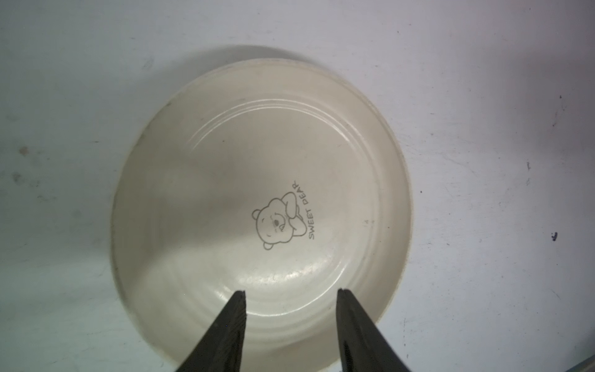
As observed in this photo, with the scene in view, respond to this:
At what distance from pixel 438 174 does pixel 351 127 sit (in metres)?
0.11

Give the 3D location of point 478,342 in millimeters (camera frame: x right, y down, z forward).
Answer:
(208, 168, 235)

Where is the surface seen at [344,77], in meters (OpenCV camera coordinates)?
(0.042, -0.082, 0.173)

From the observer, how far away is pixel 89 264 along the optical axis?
12.6 centimetres

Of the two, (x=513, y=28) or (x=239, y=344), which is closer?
(x=239, y=344)

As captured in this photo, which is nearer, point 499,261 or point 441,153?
point 441,153

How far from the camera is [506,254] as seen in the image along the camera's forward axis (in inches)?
9.61

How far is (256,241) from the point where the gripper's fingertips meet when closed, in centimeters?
6.8

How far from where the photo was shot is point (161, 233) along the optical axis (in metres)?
0.13

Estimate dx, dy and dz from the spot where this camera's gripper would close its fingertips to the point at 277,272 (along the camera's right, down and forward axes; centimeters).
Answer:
(-1.3, 1.4, 6.6)

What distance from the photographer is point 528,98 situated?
0.25 m

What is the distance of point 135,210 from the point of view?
0.13m

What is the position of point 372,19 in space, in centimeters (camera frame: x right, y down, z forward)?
(6.9, -13.3, 18.0)

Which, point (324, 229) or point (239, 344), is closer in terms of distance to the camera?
point (239, 344)

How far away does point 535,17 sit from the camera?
0.809 ft

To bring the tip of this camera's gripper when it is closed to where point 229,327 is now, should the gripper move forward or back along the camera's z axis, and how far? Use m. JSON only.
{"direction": "back", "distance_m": 0.024}

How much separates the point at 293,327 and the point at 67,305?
0.15 m

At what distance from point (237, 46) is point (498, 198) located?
30.6cm

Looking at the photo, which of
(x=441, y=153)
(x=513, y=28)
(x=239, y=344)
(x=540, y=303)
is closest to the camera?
(x=239, y=344)

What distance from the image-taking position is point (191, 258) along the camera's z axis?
144 millimetres

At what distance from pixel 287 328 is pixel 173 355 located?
7.9 centimetres

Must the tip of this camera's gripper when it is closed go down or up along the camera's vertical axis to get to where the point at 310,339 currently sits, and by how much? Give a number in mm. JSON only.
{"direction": "down", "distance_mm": 69}

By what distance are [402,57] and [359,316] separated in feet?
0.68

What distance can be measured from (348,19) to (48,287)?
0.881ft

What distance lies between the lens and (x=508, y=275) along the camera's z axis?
0.25m

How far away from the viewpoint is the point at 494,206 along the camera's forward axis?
0.770 feet

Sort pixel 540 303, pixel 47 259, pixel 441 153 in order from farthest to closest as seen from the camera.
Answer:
pixel 540 303 > pixel 441 153 > pixel 47 259
